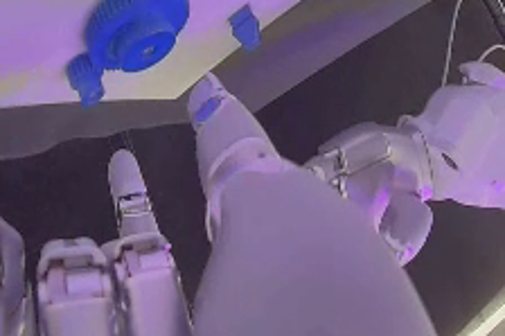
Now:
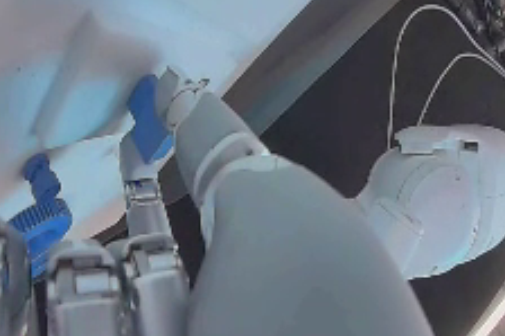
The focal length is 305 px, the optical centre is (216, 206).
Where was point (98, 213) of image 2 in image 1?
[175, 63]
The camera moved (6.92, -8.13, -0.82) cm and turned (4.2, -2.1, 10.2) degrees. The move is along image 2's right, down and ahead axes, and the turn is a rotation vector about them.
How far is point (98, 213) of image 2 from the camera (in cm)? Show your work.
Same point in image 1: (175, 63)
Lens distortion: too large to triangulate
Estimated depth: about 27.6 cm
